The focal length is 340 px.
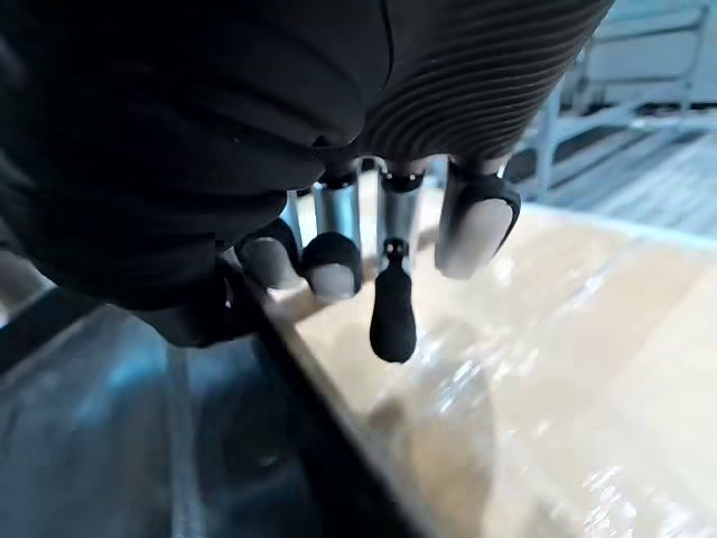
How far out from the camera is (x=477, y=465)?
11.8 centimetres

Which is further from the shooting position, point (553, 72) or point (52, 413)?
point (52, 413)

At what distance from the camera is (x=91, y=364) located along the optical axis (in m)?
0.171

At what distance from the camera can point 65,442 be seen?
137 millimetres

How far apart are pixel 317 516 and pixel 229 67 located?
99mm

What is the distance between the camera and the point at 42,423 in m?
0.146

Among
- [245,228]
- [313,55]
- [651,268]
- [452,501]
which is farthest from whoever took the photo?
[651,268]

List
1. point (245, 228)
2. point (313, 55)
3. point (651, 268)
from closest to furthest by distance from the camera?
point (313, 55) < point (245, 228) < point (651, 268)

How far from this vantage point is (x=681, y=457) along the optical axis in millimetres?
81

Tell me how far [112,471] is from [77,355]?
0.286 ft

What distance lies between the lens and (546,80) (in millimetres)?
63

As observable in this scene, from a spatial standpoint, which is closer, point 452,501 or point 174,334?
point 174,334

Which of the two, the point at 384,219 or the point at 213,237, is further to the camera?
the point at 384,219

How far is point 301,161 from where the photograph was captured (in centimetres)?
6.5

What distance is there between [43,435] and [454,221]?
18.6 centimetres

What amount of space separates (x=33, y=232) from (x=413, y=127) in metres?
0.068

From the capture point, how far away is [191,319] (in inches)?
3.01

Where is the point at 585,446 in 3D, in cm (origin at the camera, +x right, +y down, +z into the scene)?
(6.7, 4.7, 9.6)

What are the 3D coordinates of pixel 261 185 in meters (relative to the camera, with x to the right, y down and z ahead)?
(-0.016, -0.018, 0.062)

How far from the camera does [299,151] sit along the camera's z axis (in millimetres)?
62

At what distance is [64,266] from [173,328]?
26 millimetres

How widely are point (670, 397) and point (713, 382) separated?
57 millimetres

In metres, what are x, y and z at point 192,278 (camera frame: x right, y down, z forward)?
(-0.033, -0.001, 0.070)
